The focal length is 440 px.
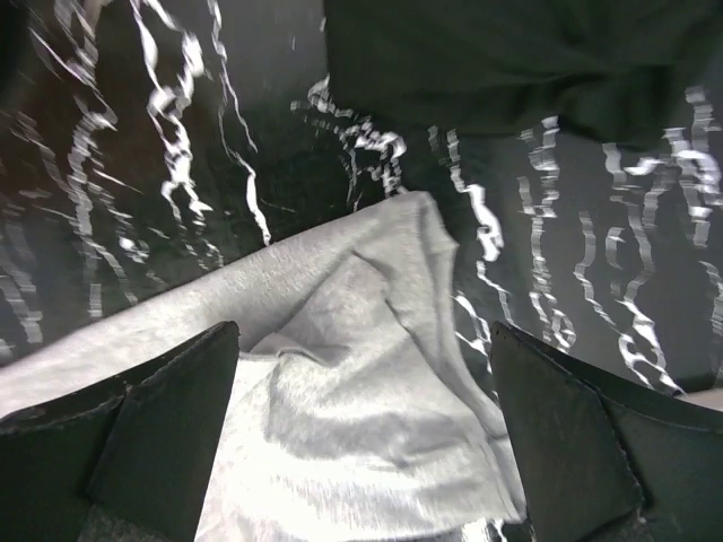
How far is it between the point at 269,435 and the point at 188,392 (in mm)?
222

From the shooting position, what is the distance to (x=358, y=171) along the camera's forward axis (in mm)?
290

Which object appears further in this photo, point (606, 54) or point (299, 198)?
point (299, 198)

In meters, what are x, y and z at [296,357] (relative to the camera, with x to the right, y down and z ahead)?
(-0.048, 0.056, 0.305)

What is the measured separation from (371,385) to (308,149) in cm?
16.3

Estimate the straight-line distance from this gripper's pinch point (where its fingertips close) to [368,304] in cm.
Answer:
15.0

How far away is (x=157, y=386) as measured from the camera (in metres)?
0.094

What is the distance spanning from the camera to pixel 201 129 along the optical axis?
286mm

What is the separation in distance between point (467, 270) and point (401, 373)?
0.272 ft

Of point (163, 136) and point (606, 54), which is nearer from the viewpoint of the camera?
point (606, 54)

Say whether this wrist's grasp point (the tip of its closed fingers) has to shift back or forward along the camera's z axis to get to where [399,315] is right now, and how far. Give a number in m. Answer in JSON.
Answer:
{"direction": "forward", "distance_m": 0.148}

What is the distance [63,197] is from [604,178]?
0.361m

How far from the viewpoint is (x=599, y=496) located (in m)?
0.081

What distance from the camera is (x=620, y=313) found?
306 millimetres

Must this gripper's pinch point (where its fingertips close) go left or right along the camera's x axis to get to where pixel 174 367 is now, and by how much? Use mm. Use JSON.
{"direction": "left", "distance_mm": 44}

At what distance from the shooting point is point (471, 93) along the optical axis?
0.847 feet

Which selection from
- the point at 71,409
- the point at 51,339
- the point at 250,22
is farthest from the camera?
the point at 51,339

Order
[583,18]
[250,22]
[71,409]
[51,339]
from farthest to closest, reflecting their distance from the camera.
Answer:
[51,339], [250,22], [583,18], [71,409]

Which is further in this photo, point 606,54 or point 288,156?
point 288,156

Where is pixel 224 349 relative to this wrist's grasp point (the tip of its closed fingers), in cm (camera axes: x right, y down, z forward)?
(-4.2, 0.4, -1.2)

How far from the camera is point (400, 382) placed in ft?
0.991

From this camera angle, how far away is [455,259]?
30.0 centimetres

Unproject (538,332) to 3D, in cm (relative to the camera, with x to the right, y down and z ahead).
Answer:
(12.1, 4.0, 30.9)

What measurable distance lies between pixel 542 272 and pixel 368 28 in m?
0.189

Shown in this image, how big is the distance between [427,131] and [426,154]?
0.046 ft

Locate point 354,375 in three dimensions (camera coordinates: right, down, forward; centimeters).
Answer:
(-0.8, 6.8, 30.1)

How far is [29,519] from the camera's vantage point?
6.2 cm
